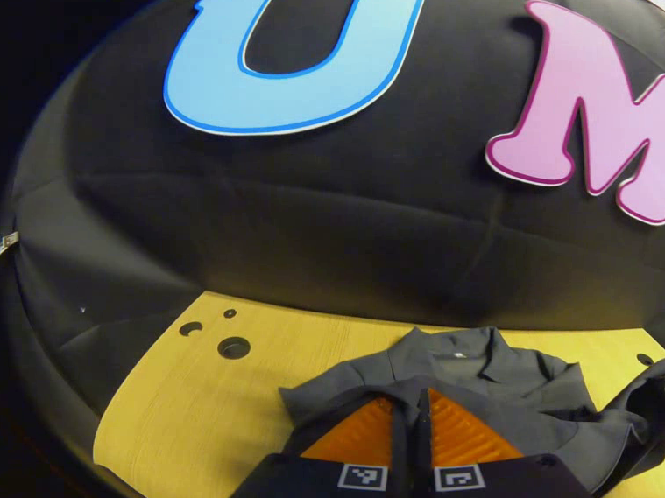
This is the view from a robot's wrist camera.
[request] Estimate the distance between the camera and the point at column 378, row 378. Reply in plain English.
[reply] The distance from the camera to the point at column 378, row 378 is 33.2 cm.
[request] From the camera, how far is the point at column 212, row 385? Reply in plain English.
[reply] Along the camera's viewing axis, the point at column 212, row 385 is 32.7 cm out.
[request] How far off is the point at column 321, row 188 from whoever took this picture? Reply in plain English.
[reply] As far as I can tell, the point at column 321, row 188 is 31.1 cm from the camera.
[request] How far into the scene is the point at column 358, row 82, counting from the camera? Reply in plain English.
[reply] Measured from the camera, the point at column 358, row 82 is 22.9 cm away.
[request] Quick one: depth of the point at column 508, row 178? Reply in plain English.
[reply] The point at column 508, row 178 appears at a camera distance of 25.1 cm.
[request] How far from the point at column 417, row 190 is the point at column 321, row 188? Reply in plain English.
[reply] The distance of the point at column 321, row 188 from the point at column 417, row 190 is about 10.7 cm.
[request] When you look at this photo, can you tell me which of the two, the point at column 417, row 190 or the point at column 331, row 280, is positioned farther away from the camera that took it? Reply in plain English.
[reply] Measured from the camera, the farther of the point at column 417, row 190 and the point at column 331, row 280 is the point at column 331, row 280.
